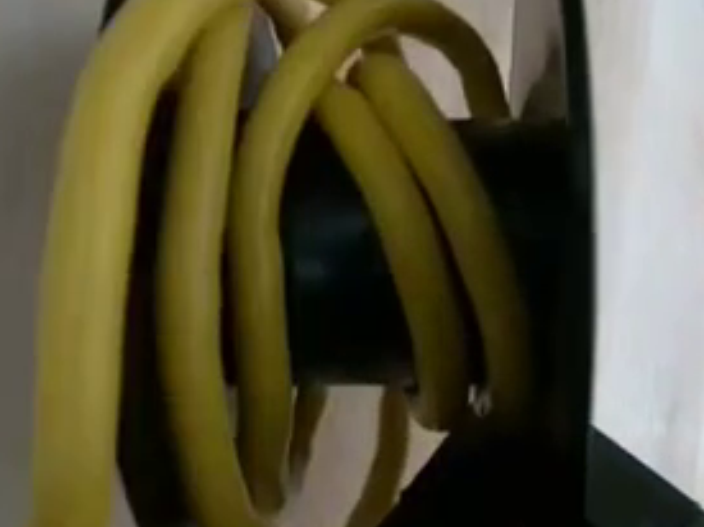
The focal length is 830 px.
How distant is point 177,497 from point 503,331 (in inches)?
1.26

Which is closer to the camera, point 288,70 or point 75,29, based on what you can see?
point 288,70

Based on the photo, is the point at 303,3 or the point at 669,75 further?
the point at 669,75

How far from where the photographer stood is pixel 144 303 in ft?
0.234

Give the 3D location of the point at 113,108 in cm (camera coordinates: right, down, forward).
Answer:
(-1.7, -1.1, 6.4)

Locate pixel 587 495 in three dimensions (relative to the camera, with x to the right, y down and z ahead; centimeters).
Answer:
(2.2, 2.1, 7.4)

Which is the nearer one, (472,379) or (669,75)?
(472,379)

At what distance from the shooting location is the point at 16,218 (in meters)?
0.101

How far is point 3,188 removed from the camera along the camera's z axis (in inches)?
3.95

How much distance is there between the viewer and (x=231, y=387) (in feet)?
0.249

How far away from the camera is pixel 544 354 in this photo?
0.241 feet

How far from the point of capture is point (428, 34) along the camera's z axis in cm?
8.6

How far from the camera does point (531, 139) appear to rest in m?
0.079

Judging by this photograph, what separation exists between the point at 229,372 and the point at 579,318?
1.24 inches

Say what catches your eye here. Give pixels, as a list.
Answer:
- cord (175, 259)
- reel (551, 208)

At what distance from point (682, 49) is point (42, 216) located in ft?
0.484

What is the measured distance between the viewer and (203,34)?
0.074m
